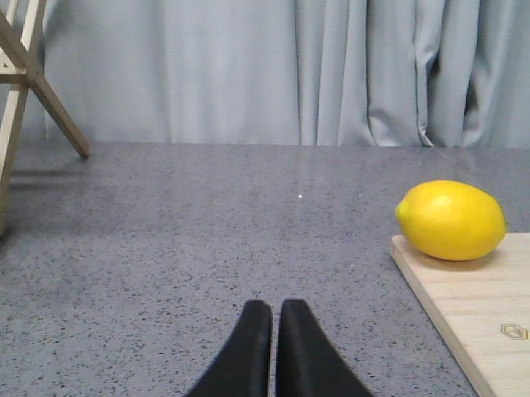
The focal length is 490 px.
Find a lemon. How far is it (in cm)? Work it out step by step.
Position in the image: (451, 220)
Edges: (399, 220), (504, 220)
Span in the image = 504 - 399 = 105 px
True span ≈ 8.0 cm
Distance = focal length * true span / span in the image = 490 * 8.0 / 105 = 37.3 cm
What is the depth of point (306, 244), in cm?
47.0
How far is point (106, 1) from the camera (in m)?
0.67
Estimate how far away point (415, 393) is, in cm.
30.0
